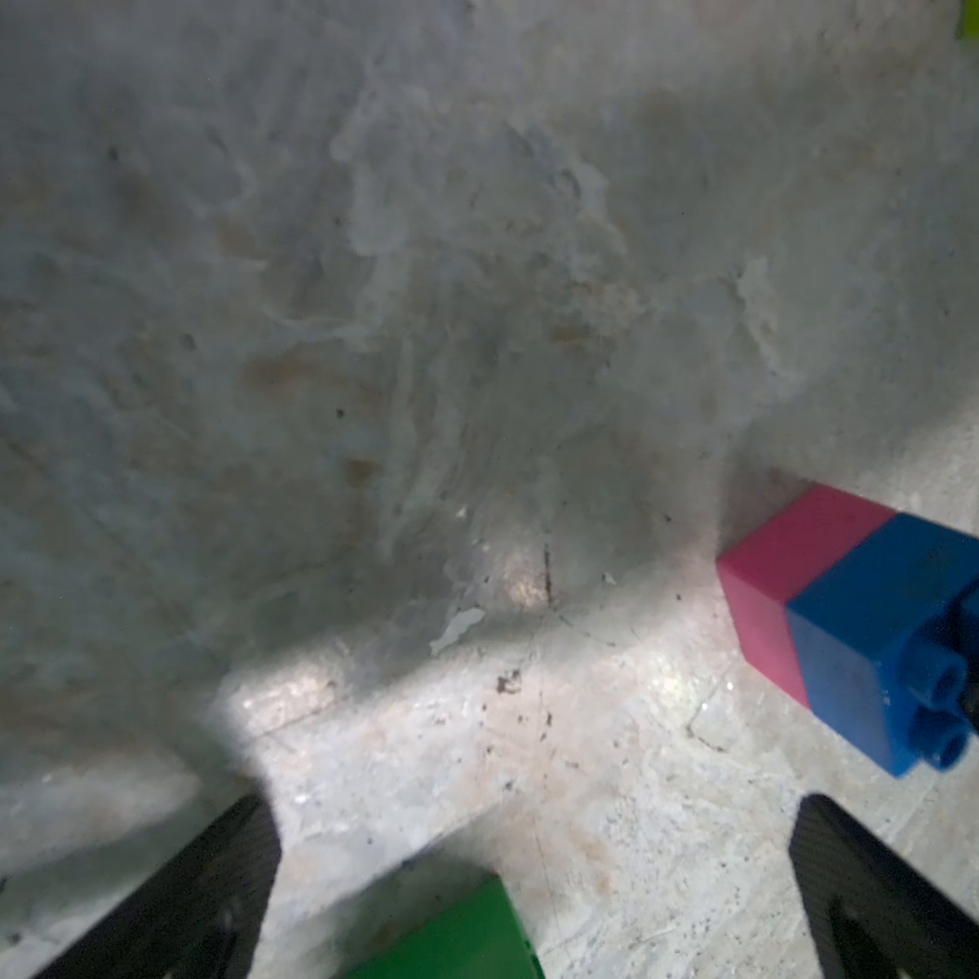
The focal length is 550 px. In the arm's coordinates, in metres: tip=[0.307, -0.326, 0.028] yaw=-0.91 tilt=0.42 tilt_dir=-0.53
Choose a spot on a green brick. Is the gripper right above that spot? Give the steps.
Green brick: at (454, 933)
Spot straight below the gripper: (497, 735)
Offset right in the picture ≈ -0.013 m
Offset up in the picture ≈ -0.039 m
Picture right, in the arm's axes = (cos(yaw), sin(yaw)) = (cos(-0.91), sin(-0.91)) = (0.614, -0.790)
Picture up, in the arm's axes = (-sin(yaw), cos(yaw)) = (0.790, 0.614)
Move = offset right × picture right + offset up × picture up = -0.013 × (0.614, -0.790) + (-0.039) × (0.790, 0.614) = (-0.039, -0.014) m
New position = tip + move = (0.307, -0.326) + (-0.039, -0.014) = (0.268, -0.340) m
Length of the move = √((-0.039)² + (-0.014)²) = 0.041 m
Lined up (within 0.02 m)? 0.041 ≥ 0.02, so no
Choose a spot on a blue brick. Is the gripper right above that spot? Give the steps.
Blue brick: at (879, 612)
Spot straight below the gripper: (497, 735)
Offset right in the picture ≈ 0.063 m
Offset up in the picture ≈ 0.028 m
Picture right, in the arm's axes = (cos(yaw), sin(yaw)) = (cos(-0.91), sin(-0.91)) = (0.614, -0.790)
Picture up, in the arm's axes = (-sin(yaw), cos(yaw)) = (0.790, 0.614)
Move = offset right × picture right + offset up × picture up = 0.063 × (0.614, -0.790) + 0.028 × (0.790, 0.614) = (0.061, -0.033) m
New position = tip + move = (0.307, -0.326) + (0.061, -0.033) = (0.368, -0.359) m
Length of the move = √(0.061² + (-0.033)²) = 0.069 m
Lined up (within 0.02 m)? 0.069 ≥ 0.02, so no
